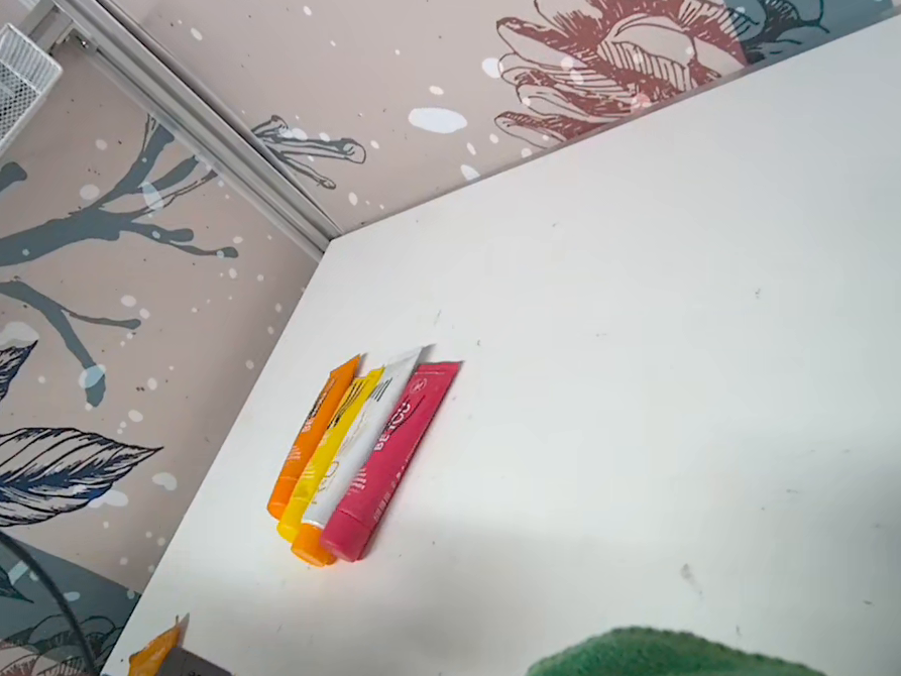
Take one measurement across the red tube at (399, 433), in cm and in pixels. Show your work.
Actual size ≈ 14.8 cm
Opposite edges: (337, 556), (435, 364)
Size in the image = √((435 - 337)² + (556 - 364)²) = 216 px
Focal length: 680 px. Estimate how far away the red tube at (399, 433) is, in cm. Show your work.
Distance from the camera = focal length × actual size / size in the image = 680 × 14.8 / 216 = 46.6 cm
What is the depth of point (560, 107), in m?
0.575
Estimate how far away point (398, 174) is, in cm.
74.0
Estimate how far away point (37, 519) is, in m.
0.697
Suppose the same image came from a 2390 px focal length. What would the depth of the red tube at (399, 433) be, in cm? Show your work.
Distance from the camera = focal length × actual size / size in the image = 2390 × 14.8 / 216 = 163.8 cm
